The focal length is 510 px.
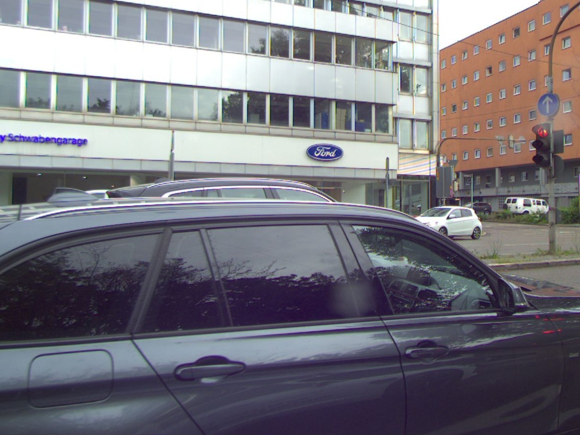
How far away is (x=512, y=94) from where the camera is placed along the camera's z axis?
69.8 metres

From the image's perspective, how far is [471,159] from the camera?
78303mm

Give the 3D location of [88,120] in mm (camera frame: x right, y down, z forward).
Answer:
(-9089, -4220, 23150)

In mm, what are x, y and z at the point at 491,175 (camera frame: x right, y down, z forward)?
(31752, -6372, 78407)

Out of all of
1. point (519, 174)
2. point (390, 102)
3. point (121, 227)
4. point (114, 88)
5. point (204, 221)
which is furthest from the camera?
point (519, 174)

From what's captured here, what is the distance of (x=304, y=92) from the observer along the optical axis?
26.5 meters

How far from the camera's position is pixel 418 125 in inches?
1363

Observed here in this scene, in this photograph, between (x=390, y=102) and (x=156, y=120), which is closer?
(x=156, y=120)

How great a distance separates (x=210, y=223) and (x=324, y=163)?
2541 centimetres

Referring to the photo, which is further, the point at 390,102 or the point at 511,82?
the point at 511,82

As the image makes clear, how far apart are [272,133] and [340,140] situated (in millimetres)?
3852

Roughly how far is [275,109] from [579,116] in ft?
147

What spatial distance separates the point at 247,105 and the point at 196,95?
3468 mm

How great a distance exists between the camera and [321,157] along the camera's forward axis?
2701cm

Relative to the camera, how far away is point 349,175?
28498mm

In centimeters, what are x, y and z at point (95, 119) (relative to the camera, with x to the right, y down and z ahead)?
(-880, -429, 2324)

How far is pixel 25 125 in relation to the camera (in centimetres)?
2230

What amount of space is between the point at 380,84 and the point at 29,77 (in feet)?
58.4

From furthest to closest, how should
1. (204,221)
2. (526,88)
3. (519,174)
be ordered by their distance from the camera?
(519,174) → (526,88) → (204,221)

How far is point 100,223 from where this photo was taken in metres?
1.89

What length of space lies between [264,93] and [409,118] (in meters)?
11.8

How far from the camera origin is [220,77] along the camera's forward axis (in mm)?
25085

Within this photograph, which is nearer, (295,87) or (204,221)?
(204,221)
